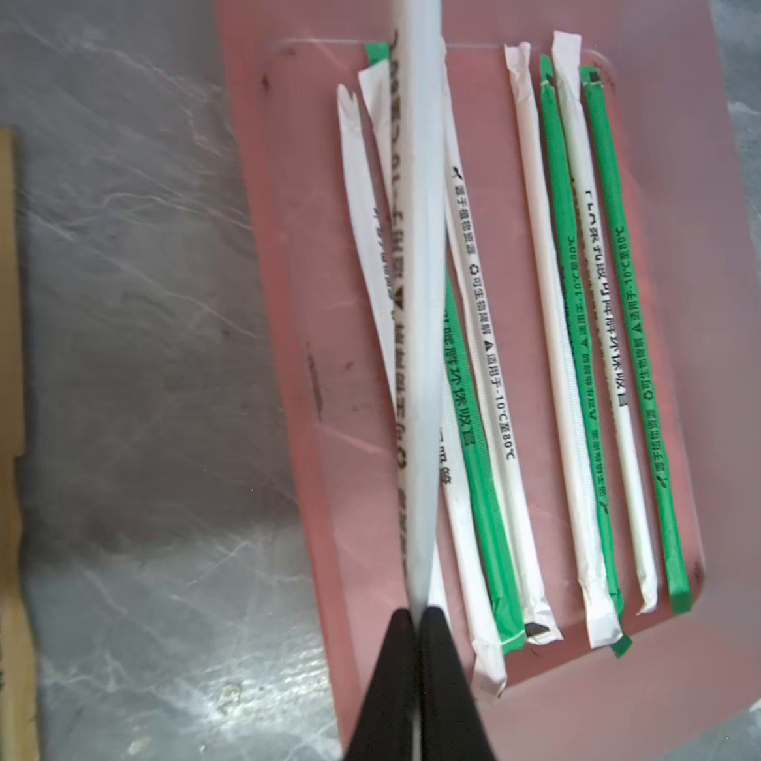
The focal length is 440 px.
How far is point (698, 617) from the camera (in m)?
0.201
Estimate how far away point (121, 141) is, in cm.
15.2
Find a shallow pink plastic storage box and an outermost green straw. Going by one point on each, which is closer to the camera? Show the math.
Shallow pink plastic storage box: at (588, 714), depth ≈ 17.0 cm
Outermost green straw: at (601, 132), depth ≈ 20.0 cm
Comparison: 17.0 < 20.0
Closer to the camera: shallow pink plastic storage box
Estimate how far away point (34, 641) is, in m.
0.138
